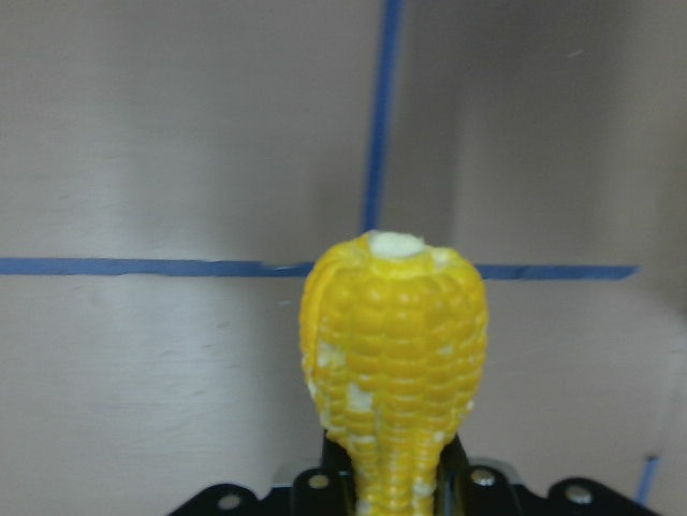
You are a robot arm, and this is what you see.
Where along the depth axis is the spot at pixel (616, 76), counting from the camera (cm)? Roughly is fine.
30

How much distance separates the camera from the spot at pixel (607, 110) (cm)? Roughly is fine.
31

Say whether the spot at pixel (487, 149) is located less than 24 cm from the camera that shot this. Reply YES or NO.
NO.

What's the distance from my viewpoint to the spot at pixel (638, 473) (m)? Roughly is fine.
0.40

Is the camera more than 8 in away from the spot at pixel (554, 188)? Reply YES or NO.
YES.

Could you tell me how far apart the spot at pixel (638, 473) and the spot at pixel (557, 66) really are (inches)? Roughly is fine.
13

